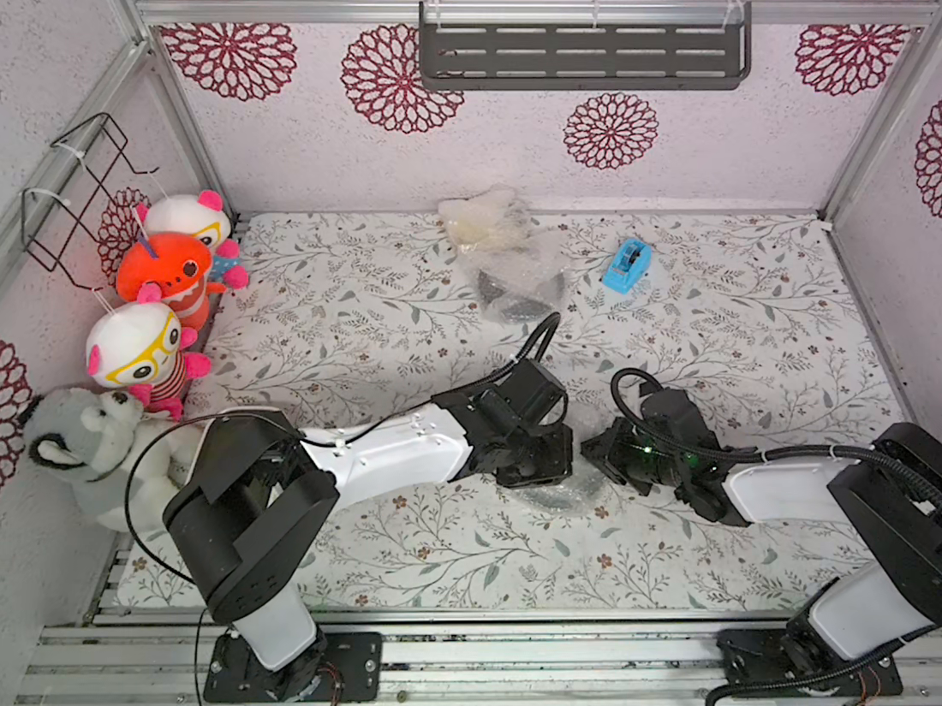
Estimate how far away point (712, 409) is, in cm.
97.8
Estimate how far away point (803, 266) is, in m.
1.166
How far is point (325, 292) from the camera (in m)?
1.122
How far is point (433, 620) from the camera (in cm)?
80.7
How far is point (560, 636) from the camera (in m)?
0.791
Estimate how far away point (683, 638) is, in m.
0.790
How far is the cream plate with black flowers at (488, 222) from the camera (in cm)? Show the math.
True span ≈ 15.5 cm
Edges: (448, 232), (528, 213)
Apparent span = √((528 - 448)² + (232 - 213)²) = 82 px
Focal length ≈ 640 px
Depth = focal length × true span / apparent span = 640 × 15.5 / 82 = 121.0 cm
